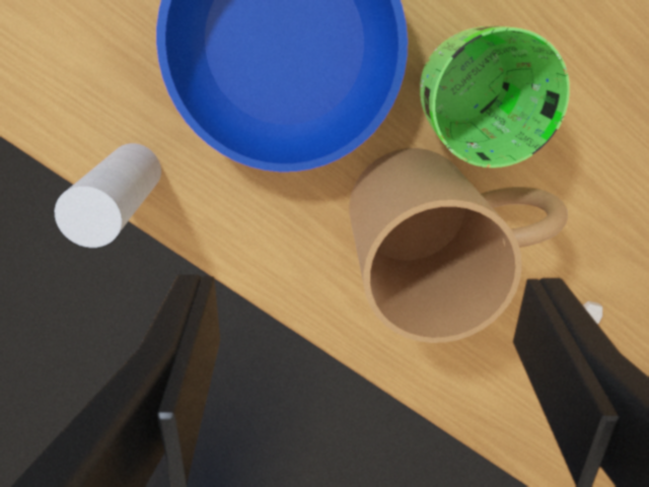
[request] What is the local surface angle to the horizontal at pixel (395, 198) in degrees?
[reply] 90
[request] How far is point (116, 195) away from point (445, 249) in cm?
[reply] 19.9
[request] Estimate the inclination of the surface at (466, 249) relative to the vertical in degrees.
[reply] 0
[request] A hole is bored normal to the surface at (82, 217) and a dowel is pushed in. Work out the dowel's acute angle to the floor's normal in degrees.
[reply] 0
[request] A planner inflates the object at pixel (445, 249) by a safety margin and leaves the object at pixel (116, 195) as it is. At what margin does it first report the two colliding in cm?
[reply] 11.5
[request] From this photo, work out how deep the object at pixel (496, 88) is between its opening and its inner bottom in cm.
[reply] 6.7
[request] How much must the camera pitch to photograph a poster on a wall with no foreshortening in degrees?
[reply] 67
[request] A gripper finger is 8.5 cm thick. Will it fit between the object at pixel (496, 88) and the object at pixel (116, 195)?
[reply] yes
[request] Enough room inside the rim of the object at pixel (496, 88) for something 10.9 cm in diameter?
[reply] no
